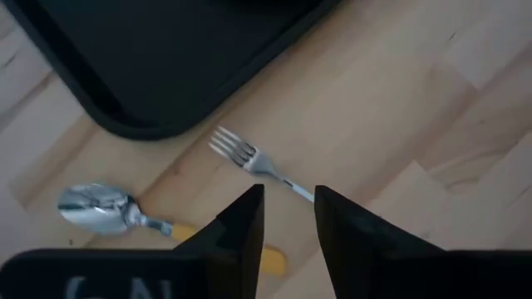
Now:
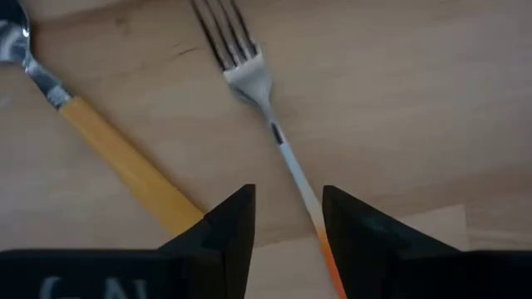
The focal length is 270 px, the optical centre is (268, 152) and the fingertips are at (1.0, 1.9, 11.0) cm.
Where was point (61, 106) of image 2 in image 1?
[170, 233]
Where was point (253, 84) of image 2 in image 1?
[262, 165]
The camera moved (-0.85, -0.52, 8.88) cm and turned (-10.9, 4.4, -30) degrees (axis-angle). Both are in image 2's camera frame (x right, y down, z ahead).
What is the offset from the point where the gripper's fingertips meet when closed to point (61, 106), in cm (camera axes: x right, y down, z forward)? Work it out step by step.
Match in image 1: (170, 233)
Lens distortion: small
With the camera's turn undone = (170, 233) rotated by (10.9, -4.4, 30) degrees = (134, 118)
Disparity in x = 134 - 61 = 73 px
Pixels from centre = 134 - 268 = -134 px
Depth = (focal length · move right - pixels from centre · move ahead) / disparity = (270 · (-0.85) - (-134) · 8.88) / 73 = (-229.5 - (-1189.92)) / 73 = 960.42 / 73 = 13.2 cm
Right of the camera ≈ -10.3 cm
Down from the camera ≈ -2.3 cm
Offset = (right, down, depth) - fingertips = (-10.3, -2.3, 13.2) - (1.0, 1.9, 11.0) = (-11.3, -4.2, 2.2) cm
Would closing now pinch that exact spot? no
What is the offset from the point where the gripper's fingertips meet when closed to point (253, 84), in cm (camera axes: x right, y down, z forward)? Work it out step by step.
Match in image 1: (262, 165)
Lens distortion: small
With the camera's turn undone = (262, 165) rotated by (10.9, -4.4, 30) degrees = (249, 105)
Disparity in y = 105 - 84 = 21 px
Pixels from centre = 105 - 152 = -47 px
Depth = (focal length · move down - pixels from centre · move ahead) / disparity = (270 · (-0.52) - (-47) · 8.88) / 21 = (-140.4 - (-417.36)) / 21 = 276.96 / 21 = 13.2 cm
Right of the camera = (x - centre x) · depth / focal length = (253 - 268) · 13.2 / 270 = -0.7 cm
Down from the camera = (y - centre y) · depth / focal length = (84 - 152) · 13.2 / 270 = -3.3 cm
Offset = (right, down, depth) - fingertips = (-0.7, -3.3, 13.2) - (1.0, 1.9, 11.0) = (-1.7, -5.2, 2.2) cm
Would closing now pinch that exact spot? no
